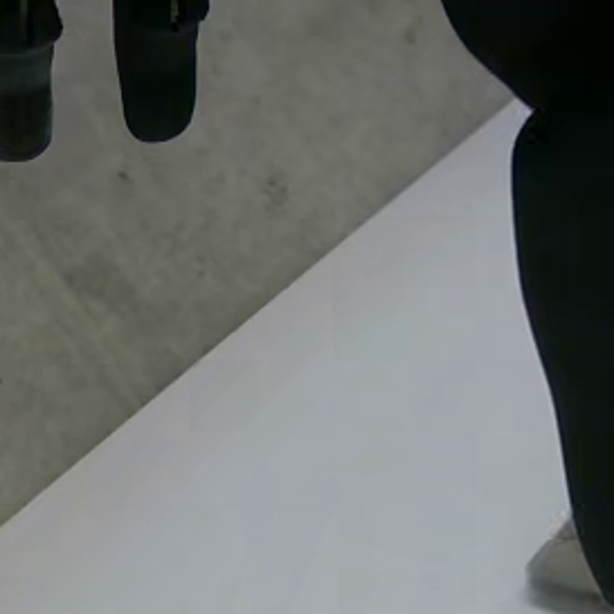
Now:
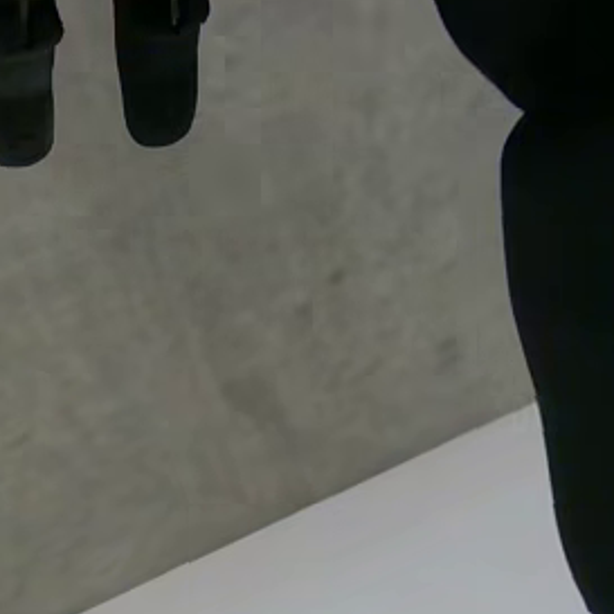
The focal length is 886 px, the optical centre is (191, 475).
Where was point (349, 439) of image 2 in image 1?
[202, 299]
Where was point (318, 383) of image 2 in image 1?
[157, 250]
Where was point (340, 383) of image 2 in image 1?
[179, 245]
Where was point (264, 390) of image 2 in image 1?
[105, 270]
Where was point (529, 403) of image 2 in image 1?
[363, 222]
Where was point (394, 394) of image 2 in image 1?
[234, 244]
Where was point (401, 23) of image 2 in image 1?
out of view
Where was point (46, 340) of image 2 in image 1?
out of view
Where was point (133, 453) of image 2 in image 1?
out of view
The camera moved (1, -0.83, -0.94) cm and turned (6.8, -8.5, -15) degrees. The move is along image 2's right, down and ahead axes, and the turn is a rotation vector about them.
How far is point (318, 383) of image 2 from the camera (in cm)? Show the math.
Same point in image 1: (157, 250)
Lens distortion: small
Without the rotation = (157, 250) rotated by (-6.8, 8.5, 15) degrees = (332, 372)
Parallax in x = 332 - 318 = 14 px
Pixels from centre = 332 - 191 = 141 px
Depth = (focal length × move right - pixels from centre × move ahead) / parallax = (886 × 1 - 141 × (-0.94)) / 14 = (886 - (-132.54)) / 14 = 1018.54 / 14 = 72.8 cm
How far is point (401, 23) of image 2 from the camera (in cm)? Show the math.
Same point in image 1: out of view, so can't triangulate
Depth ≈ 72.2 cm
